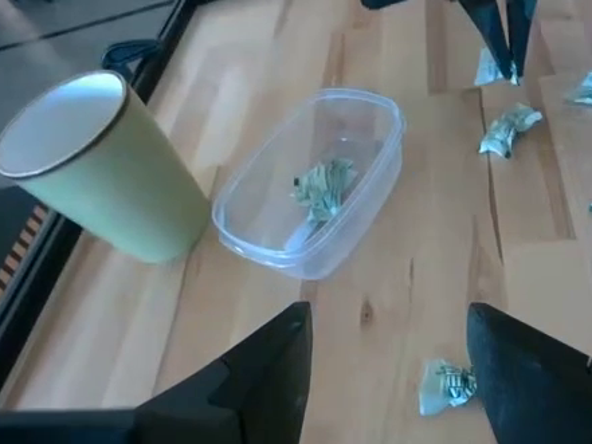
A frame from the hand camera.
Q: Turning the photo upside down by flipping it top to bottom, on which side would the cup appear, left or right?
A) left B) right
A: A
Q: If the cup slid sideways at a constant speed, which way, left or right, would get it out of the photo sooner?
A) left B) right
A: A
